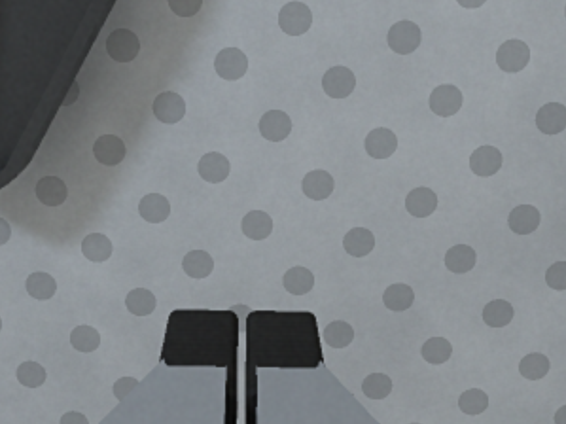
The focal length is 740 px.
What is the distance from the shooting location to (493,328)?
27.1cm

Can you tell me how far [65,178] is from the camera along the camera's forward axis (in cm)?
24.7

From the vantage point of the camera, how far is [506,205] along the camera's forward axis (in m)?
0.256

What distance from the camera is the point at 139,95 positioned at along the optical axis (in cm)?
23.8

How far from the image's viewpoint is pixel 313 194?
0.826 feet

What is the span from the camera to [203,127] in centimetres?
24.3

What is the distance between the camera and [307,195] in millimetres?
252
